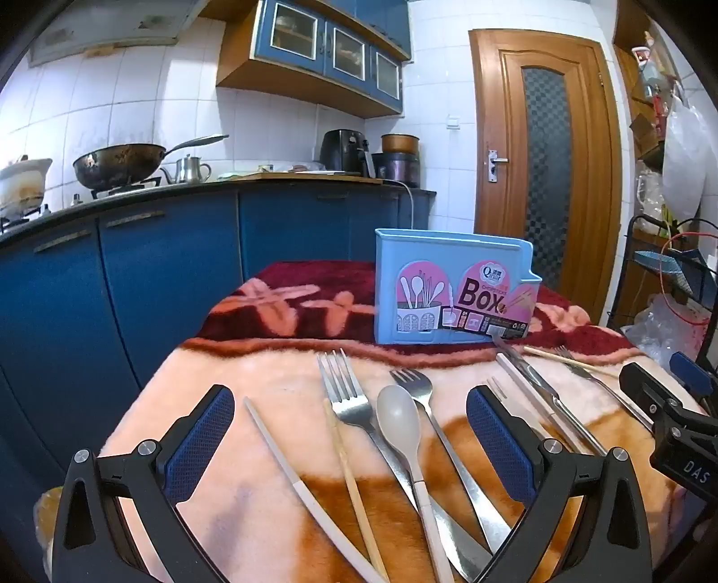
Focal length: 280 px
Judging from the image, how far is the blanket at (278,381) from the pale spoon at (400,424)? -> 0.101 m
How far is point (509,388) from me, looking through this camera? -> 0.197 m
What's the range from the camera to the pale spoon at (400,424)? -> 0.163 m
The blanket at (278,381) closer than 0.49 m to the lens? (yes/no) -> yes
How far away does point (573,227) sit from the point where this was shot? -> 1.061 m
